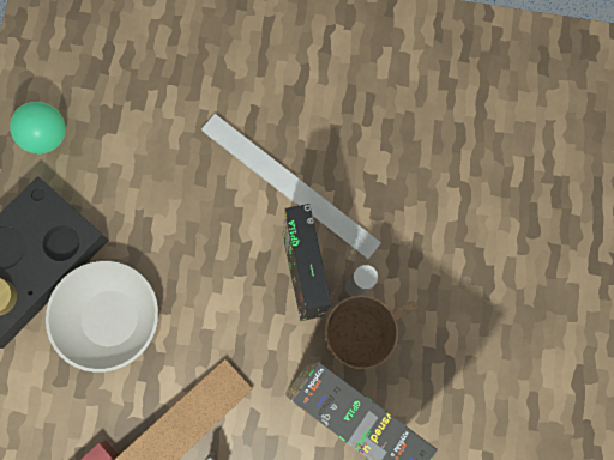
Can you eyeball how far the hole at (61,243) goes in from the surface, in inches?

0.6

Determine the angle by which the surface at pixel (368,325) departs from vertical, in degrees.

89

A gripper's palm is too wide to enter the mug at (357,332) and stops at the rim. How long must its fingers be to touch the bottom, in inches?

2.3

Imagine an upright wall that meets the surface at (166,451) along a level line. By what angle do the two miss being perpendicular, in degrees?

12

